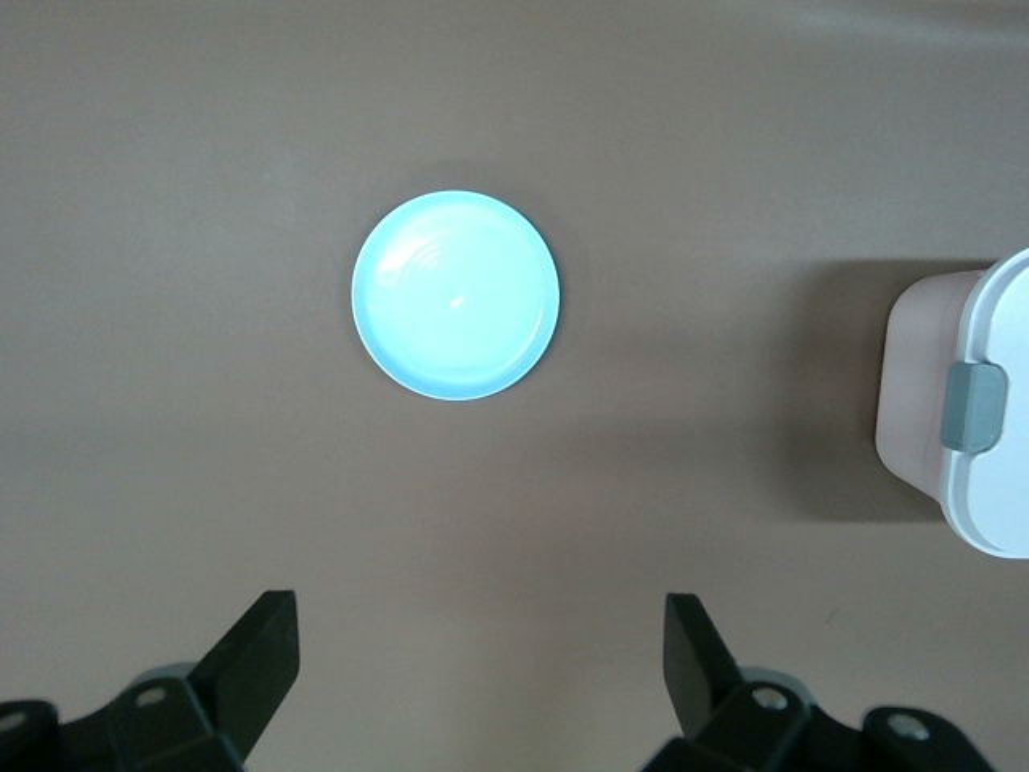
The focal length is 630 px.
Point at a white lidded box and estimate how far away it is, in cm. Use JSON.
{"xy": [983, 428], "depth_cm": 44.5}
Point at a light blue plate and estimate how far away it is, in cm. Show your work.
Pixel: (455, 295)
Edges: (351, 295), (560, 295)
Span in the image = 560 - 351 = 209 px
Physical span ≈ 18.7 cm
Depth = focal length × physical span / span in the image = 630 × 18.7 / 209 = 56.4 cm
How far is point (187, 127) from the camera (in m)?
0.54
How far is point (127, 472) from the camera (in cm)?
59.2
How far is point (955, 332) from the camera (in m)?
0.47
